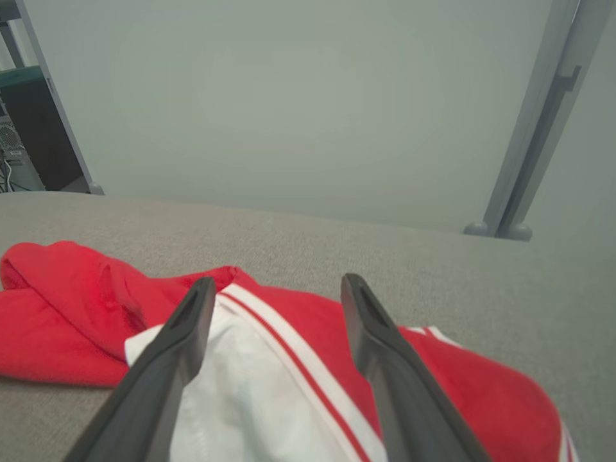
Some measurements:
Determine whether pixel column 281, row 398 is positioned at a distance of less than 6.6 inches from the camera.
yes
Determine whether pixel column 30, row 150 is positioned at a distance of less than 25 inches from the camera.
no
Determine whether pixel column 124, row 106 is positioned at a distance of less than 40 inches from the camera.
yes
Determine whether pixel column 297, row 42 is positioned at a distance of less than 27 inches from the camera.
yes
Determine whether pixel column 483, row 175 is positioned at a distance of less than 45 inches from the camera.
yes
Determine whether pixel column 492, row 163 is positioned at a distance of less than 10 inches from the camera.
no
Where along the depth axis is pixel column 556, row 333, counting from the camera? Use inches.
Around 9.7 inches.
